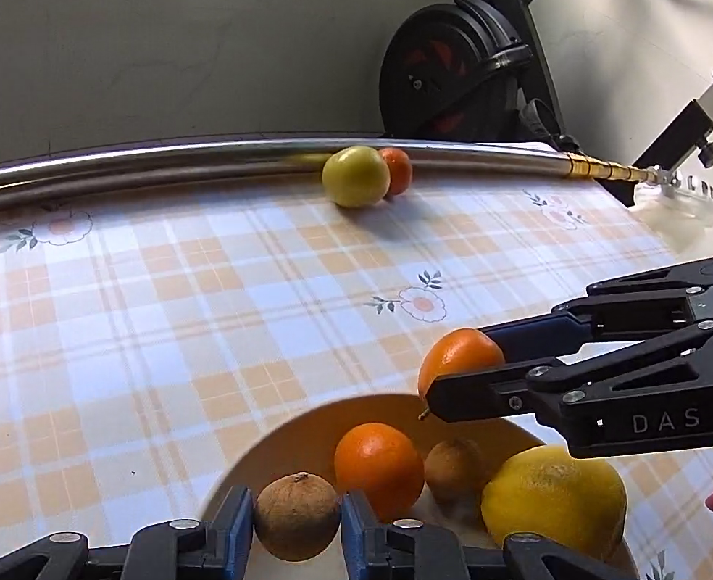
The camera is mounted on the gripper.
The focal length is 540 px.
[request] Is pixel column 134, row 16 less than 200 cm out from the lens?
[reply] yes
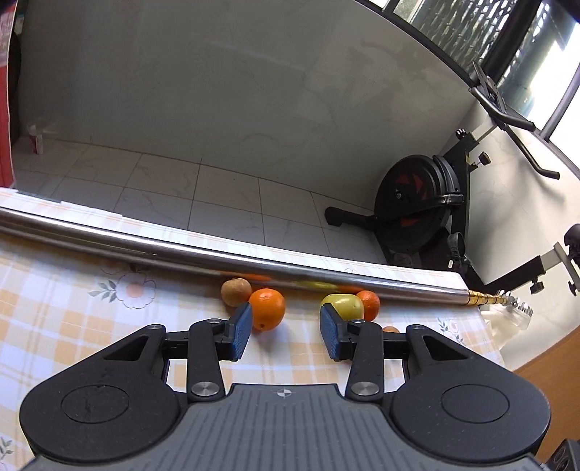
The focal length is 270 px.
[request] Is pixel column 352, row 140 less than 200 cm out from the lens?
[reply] yes
